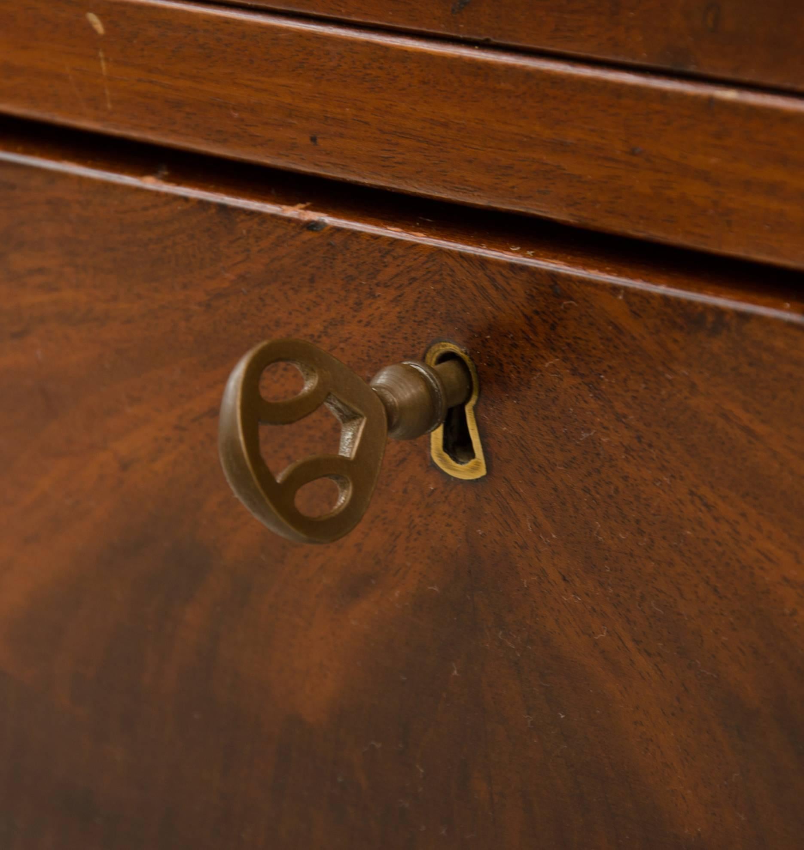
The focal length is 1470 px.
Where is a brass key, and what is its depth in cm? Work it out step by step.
Location: (358, 419)
Opposite edges: (225, 473), (469, 371)
Size in pixels = √((469 − 225)² + (473 − 371)²) = 264 px
Actual size ≈ 3.5 cm
Depth = focal length × actual size / size in pixels = 1470 × 3.5 / 264 = 19.5 cm
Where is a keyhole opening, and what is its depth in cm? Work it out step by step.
Location: (458, 423)
Opposite edges: (451, 343), (464, 479)
Size in pixels = √((464 − 451)² + (479 − 343)²) = 137 px
Actual size ≈ 2.1 cm
Depth = focal length × actual size / size in pixels = 1470 × 2.1 / 137 = 22.5 cm
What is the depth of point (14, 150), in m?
0.23
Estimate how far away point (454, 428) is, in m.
0.22
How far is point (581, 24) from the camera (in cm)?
18.5
